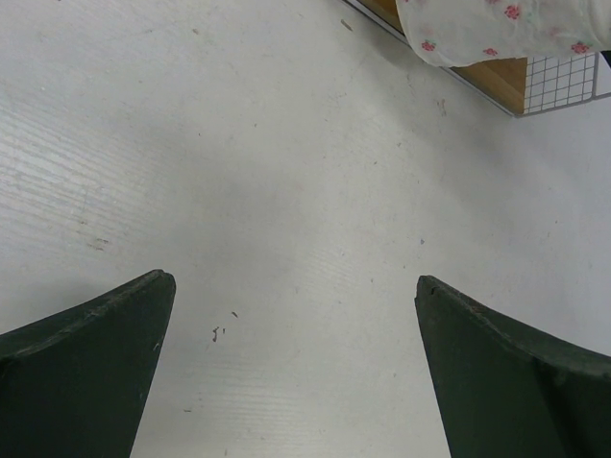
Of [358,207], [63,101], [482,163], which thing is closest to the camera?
[63,101]

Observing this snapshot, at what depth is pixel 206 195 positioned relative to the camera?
0.241 metres

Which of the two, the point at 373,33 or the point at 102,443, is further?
the point at 373,33

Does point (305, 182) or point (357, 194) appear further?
point (357, 194)

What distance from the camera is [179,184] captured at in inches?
9.11

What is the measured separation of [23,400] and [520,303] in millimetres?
498

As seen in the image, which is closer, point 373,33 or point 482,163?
point 373,33

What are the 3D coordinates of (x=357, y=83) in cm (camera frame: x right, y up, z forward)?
(4.0, 11.1, 31.6)

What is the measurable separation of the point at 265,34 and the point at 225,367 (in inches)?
8.24

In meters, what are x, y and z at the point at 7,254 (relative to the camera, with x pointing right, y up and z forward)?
(-0.133, -0.012, 0.183)

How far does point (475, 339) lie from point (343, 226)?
0.212 meters

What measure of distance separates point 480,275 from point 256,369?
265mm

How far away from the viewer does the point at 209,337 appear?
24.1 centimetres

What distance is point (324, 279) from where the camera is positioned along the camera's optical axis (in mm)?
294

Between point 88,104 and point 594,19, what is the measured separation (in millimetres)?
271

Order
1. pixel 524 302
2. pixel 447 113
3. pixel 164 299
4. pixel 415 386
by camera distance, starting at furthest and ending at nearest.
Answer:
pixel 524 302
pixel 447 113
pixel 415 386
pixel 164 299

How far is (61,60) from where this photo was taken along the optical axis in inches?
7.76

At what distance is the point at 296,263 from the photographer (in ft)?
0.916

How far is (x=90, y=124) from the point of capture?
0.671ft

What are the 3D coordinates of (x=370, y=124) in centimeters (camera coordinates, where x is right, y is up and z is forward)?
(5.0, 8.1, 32.3)

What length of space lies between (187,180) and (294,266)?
0.090 metres

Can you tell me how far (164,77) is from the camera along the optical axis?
22.7 cm

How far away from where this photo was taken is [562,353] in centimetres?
7.8
